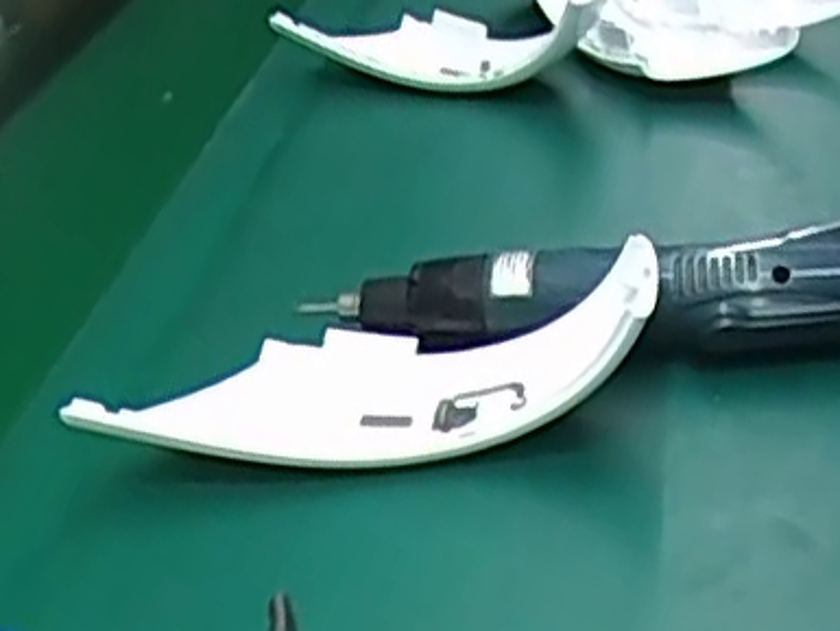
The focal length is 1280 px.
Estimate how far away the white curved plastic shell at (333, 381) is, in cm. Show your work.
Edge pixels: (61, 422), (658, 253)
Real span ≈ 19.5 cm
Apparent span = √((658 - 61)² + (422 - 253)²) = 620 px
Distance = focal length · real span / apparent span = 1280 · 19.5 / 620 = 40.3 cm
